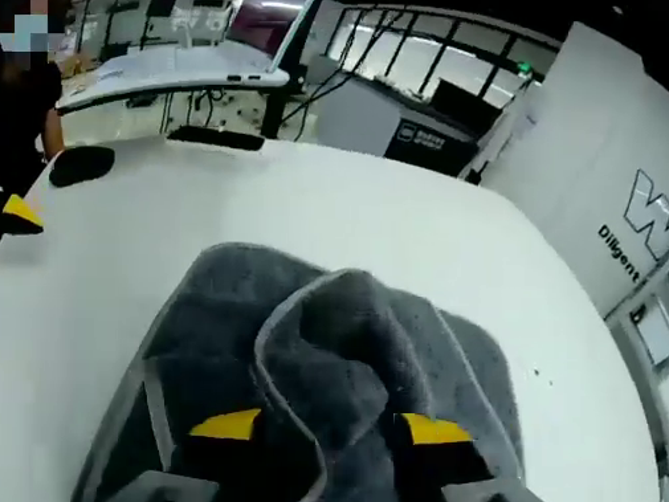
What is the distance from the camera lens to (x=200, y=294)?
18.0cm

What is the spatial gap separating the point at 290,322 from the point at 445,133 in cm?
230.5

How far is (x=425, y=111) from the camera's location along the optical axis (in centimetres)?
193.5

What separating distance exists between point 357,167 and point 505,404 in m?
0.418

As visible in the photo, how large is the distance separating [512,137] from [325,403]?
2.521 metres

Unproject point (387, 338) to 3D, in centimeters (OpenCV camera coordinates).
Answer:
(3.2, 5.2, 16.1)

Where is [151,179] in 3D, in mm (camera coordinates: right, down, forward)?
(-213, -92, 273)

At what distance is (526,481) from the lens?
145mm

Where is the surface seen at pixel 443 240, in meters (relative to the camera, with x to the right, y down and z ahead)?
(0.160, -0.019, 0.394)

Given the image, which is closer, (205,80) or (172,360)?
(172,360)

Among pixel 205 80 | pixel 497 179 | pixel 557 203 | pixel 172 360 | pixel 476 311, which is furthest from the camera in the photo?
pixel 497 179

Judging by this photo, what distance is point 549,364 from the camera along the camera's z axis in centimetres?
27.8

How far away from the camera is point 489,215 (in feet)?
1.942

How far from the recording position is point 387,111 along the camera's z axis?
1930 millimetres

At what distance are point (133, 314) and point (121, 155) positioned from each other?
0.272m

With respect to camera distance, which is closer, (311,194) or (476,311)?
(476,311)

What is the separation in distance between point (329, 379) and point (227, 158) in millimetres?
326

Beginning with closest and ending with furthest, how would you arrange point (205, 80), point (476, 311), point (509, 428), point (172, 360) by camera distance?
point (172, 360)
point (509, 428)
point (205, 80)
point (476, 311)

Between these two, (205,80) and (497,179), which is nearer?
(205,80)

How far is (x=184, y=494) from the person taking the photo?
0.041 meters

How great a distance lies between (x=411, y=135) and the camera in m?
1.973

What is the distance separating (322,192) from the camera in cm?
36.7

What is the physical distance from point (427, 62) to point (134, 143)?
175.24 inches
